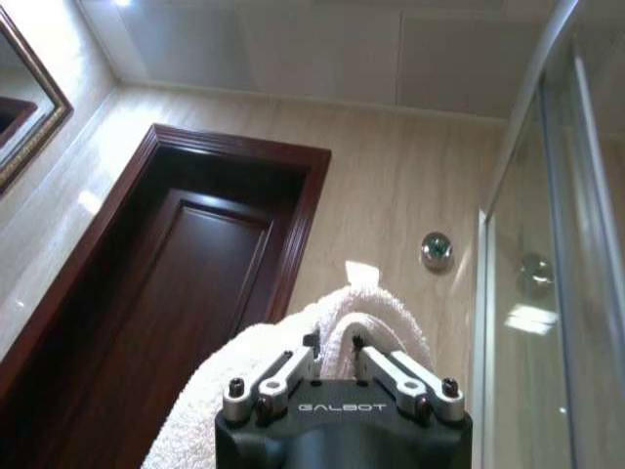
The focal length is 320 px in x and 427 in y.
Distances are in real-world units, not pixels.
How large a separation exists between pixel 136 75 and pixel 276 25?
85.1 centimetres

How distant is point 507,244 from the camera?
0.798m

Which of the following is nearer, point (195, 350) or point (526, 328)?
point (526, 328)

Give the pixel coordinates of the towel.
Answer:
[223,369]

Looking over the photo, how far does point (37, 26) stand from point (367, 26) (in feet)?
4.355

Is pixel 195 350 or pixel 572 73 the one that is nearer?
pixel 572 73

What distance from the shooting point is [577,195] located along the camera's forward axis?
49.0cm

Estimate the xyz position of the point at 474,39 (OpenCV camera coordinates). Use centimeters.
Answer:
(50.9, -47.9, 100.6)

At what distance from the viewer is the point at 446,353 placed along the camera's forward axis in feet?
2.709

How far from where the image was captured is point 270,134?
1.305m

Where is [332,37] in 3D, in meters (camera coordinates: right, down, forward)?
(0.063, -0.549, 1.147)

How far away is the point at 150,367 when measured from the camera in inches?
40.16

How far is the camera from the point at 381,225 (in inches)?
40.70

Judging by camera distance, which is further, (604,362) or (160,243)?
(160,243)

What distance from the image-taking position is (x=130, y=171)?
50.32 inches

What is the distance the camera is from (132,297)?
1153 mm

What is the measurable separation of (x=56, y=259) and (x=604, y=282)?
1.515 meters

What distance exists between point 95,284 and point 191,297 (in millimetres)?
358
